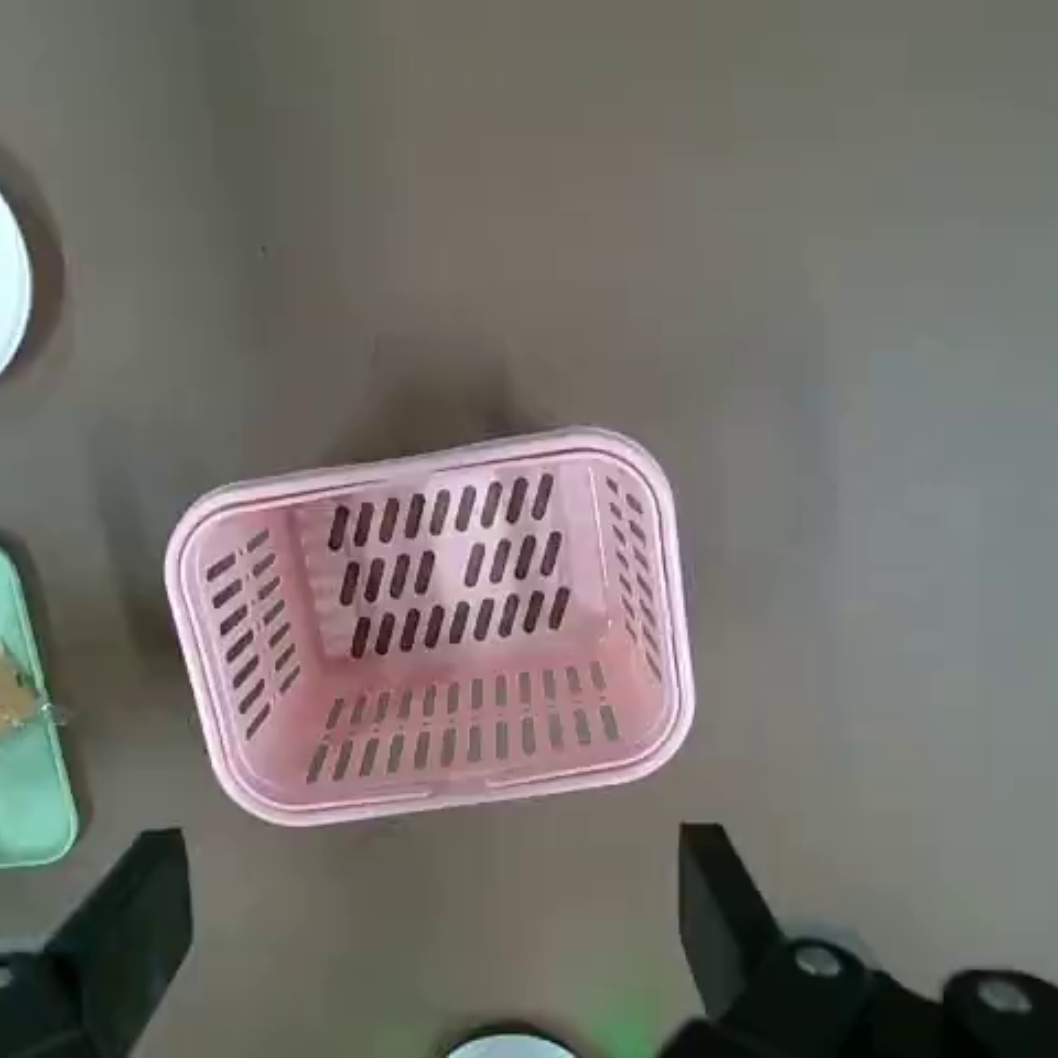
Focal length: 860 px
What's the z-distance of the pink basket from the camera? It's about 62.5 centimeters away.
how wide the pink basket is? Around 27.3 centimeters, I'd say.
